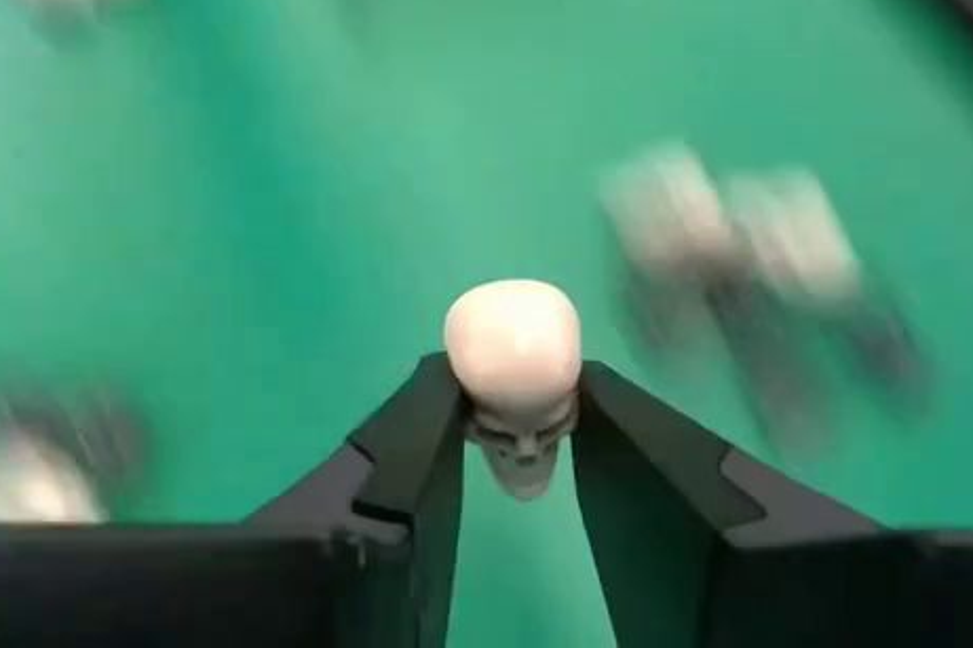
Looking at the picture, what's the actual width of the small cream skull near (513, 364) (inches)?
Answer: I'd say 0.6 inches.
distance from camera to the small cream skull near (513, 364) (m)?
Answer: 0.091 meters, roughly.
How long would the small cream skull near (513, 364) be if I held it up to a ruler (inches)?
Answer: 1.2 inches.
